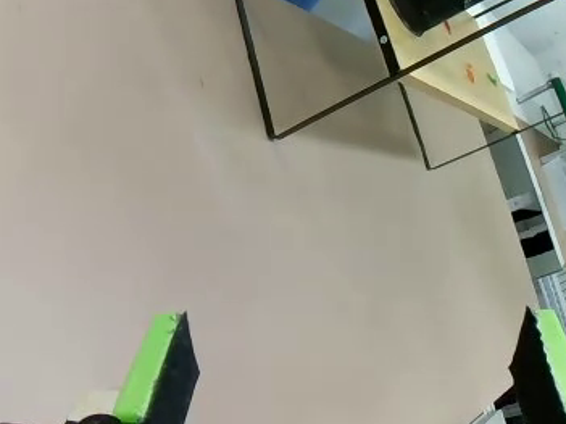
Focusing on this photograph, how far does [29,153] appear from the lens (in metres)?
0.384

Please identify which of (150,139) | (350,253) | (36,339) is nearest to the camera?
(36,339)

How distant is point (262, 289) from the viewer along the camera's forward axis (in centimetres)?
52.9

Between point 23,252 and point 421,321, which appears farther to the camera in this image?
point 421,321

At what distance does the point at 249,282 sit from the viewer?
0.518 m

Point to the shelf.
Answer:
(460, 74)

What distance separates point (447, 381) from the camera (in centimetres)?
76.2

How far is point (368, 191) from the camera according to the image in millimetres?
775

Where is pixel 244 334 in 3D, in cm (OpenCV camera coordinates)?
(-3.4, 10.5, 48.9)

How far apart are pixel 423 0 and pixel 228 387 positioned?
0.411m

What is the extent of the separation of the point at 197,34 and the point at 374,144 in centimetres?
35.5

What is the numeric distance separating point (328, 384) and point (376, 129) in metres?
0.443

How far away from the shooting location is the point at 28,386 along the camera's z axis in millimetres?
322

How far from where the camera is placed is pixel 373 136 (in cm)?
85.0

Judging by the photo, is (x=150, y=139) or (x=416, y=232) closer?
(x=150, y=139)

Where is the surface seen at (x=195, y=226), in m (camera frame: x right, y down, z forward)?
(-0.074, 0.013, 0.491)

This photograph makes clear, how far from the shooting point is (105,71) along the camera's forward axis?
1.537 ft

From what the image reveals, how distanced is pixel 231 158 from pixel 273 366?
20.1 centimetres
